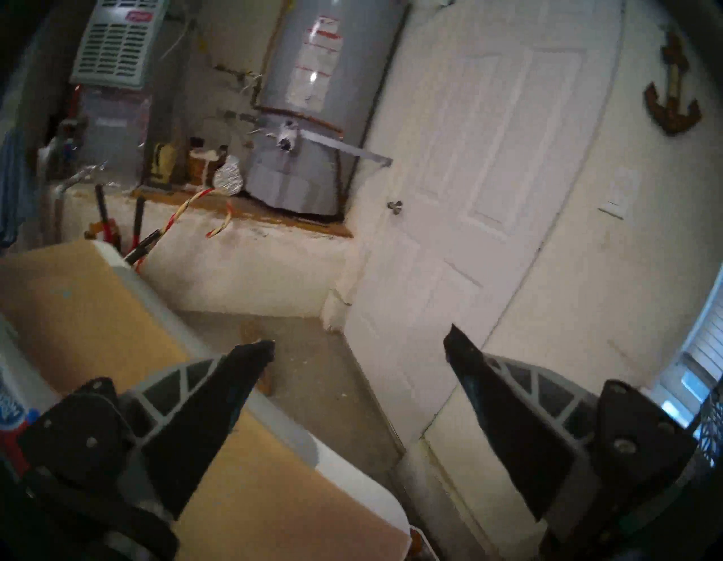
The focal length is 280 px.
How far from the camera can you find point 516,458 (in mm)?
67

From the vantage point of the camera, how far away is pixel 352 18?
1.17 meters

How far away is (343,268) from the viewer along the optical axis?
5.515ft

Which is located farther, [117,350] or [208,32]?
[208,32]

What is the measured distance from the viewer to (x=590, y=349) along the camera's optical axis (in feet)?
1.81

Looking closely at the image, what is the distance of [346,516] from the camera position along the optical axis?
0.21 m

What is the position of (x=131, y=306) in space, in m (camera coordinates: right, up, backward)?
(-0.301, -0.041, -0.327)

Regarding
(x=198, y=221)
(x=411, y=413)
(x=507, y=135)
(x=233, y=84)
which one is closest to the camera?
(x=507, y=135)

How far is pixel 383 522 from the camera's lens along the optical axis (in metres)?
0.22

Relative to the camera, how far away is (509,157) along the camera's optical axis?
84.2 centimetres

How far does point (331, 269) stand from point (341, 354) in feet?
1.65

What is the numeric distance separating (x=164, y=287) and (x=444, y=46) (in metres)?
1.80

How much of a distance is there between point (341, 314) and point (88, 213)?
1.38 m

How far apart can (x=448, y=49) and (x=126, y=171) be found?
1.62m

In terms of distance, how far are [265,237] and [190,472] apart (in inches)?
55.30

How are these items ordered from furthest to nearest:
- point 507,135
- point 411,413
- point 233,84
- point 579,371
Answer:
point 233,84, point 411,413, point 507,135, point 579,371

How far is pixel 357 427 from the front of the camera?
1171mm

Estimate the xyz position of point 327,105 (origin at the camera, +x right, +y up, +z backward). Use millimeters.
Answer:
(-153, 858, -1326)

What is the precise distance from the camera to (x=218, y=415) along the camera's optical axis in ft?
0.27

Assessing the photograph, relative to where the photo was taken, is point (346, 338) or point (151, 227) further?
point (346, 338)

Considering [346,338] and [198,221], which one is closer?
[198,221]

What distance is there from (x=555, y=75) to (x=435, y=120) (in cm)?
55.4

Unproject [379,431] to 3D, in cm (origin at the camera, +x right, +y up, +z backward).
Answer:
(9.6, -70.3, -119.2)
